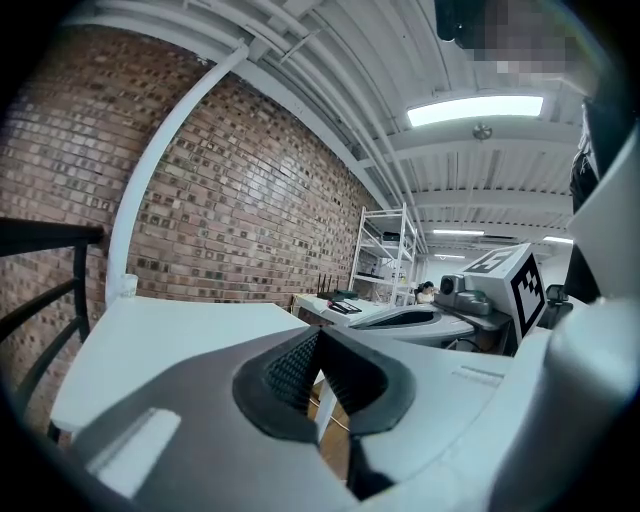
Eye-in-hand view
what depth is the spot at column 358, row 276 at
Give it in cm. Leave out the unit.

156.4

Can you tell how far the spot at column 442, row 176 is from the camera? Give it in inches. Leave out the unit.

80.7

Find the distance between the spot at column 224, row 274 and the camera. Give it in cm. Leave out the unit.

70.6

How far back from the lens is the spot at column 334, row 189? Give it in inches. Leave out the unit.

50.2

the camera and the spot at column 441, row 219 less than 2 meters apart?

No

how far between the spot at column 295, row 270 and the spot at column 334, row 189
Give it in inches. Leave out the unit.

30.9

